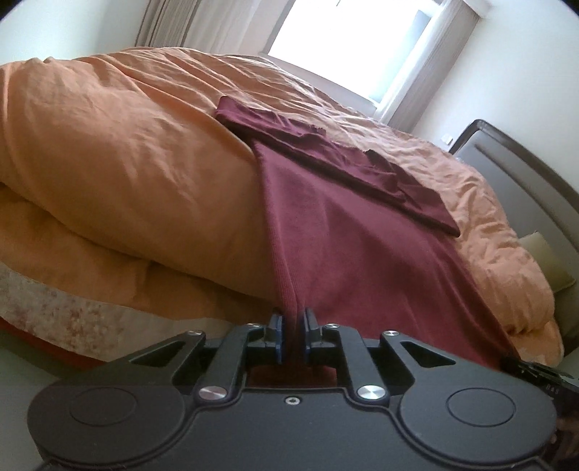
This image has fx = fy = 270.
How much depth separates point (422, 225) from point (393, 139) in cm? 52.7 cm
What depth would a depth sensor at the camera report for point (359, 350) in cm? 8.7 cm
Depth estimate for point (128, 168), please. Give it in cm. 22.3 cm
